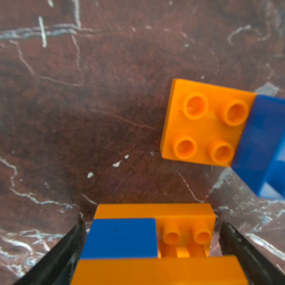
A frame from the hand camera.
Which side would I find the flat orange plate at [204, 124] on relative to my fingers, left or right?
right
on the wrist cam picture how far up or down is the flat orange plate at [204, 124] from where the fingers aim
up 64 mm
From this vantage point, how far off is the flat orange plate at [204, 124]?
~65 mm
